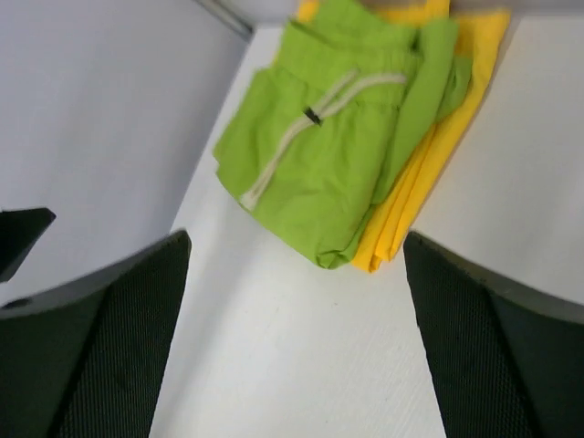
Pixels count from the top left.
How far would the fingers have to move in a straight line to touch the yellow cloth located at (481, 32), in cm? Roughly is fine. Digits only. 30
